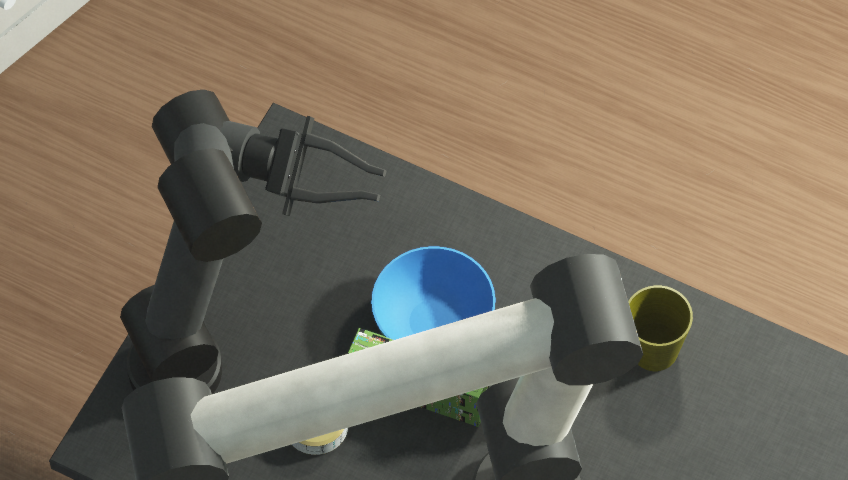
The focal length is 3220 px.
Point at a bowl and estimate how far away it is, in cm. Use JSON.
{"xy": [429, 291], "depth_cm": 436.4}
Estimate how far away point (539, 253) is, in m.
4.40
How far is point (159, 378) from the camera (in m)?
4.19
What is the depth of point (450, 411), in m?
4.26
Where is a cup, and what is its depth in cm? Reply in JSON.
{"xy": [660, 325], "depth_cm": 432.4}
